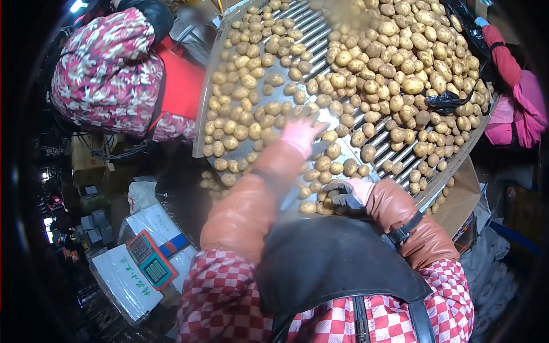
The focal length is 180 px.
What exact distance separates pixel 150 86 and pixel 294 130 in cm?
43.4

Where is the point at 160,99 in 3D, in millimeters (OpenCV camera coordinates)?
(-383, -221, 408)

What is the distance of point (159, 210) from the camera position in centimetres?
82.3

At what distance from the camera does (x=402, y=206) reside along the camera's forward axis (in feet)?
1.019

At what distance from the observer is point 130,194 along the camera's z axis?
923mm

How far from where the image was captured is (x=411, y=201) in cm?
31.9

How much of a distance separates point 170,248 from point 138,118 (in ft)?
2.127

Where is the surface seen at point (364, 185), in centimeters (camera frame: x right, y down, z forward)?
(18.8, 3.3, 38.5)

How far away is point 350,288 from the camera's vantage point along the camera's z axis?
15.6cm

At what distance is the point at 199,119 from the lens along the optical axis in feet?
1.814

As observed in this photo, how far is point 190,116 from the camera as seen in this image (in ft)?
1.777

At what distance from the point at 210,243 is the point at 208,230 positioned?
2.6cm

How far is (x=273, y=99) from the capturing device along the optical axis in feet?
1.770

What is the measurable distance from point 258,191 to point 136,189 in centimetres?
112.6

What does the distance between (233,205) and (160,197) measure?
1.887 feet

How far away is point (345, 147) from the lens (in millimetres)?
526

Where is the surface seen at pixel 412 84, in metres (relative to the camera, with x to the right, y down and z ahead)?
(0.365, -0.248, 0.359)
